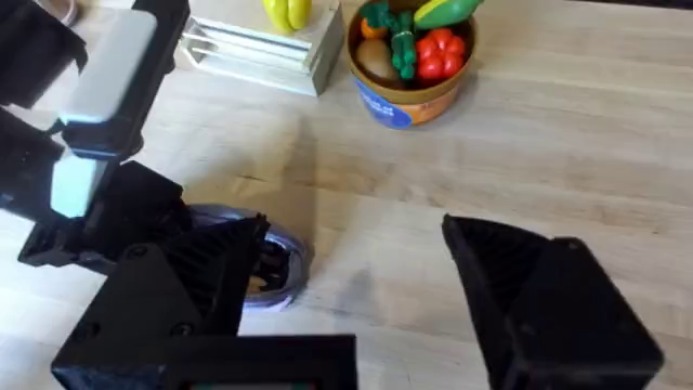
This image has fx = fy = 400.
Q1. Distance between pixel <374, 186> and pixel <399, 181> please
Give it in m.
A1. The estimated distance from pixel <399, 181> to pixel <374, 186> is 0.030 m.

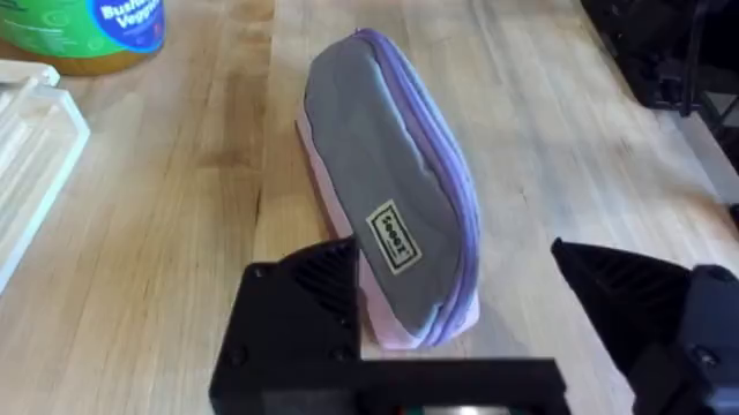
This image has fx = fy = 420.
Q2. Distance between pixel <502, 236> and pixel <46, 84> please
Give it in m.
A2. The estimated distance from pixel <46, 84> to pixel <502, 236> is 0.329 m.

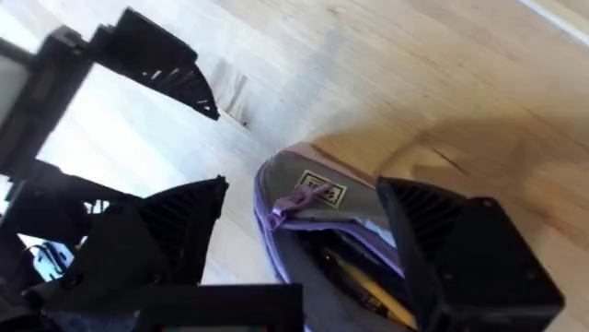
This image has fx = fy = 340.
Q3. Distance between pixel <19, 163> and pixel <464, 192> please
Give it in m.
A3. The estimated distance from pixel <464, 192> to pixel <19, 163> is 0.329 m.

